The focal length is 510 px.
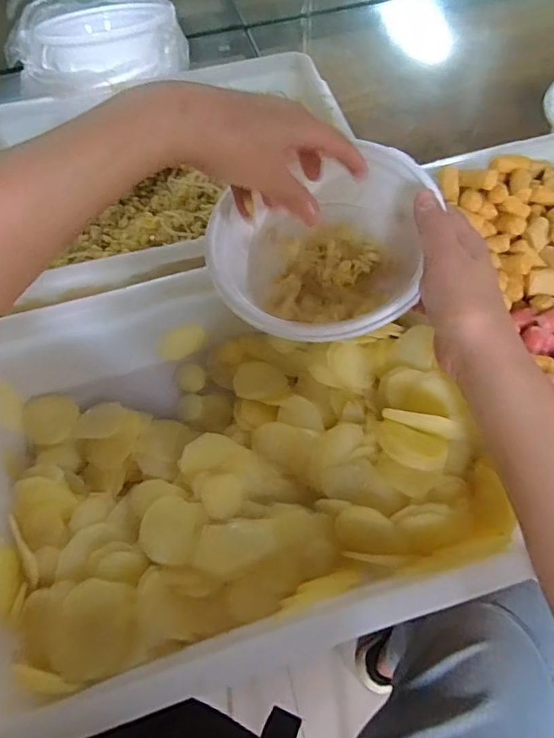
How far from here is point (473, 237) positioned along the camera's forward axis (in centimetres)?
33.0

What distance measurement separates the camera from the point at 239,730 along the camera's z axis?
1.791ft

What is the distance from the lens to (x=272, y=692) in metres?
1.067

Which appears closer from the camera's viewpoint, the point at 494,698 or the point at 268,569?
the point at 268,569

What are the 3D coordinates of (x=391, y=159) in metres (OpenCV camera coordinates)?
(0.082, -0.152, 0.357)

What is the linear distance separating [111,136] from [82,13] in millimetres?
529

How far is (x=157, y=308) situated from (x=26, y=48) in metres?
0.434

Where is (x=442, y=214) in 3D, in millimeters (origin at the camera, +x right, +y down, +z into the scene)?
(106, -101, 325)

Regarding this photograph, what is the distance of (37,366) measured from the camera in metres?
0.422

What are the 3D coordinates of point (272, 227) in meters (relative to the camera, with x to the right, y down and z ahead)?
(-0.004, -0.120, 0.416)

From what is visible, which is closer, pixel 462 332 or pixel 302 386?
pixel 462 332

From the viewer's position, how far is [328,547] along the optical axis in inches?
14.85

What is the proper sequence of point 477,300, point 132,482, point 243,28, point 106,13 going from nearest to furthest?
point 477,300 → point 132,482 → point 106,13 → point 243,28

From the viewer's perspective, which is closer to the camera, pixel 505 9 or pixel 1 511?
pixel 1 511

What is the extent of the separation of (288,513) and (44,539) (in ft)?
0.574

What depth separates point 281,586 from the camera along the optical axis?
1.223 ft

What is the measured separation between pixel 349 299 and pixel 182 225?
0.608 ft

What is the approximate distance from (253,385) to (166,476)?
10.2cm

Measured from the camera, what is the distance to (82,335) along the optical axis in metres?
0.428

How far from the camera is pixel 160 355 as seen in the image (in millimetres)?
480

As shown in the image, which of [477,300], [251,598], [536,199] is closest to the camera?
[477,300]

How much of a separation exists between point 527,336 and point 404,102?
2.030ft

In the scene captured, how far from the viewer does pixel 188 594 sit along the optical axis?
1.187 feet
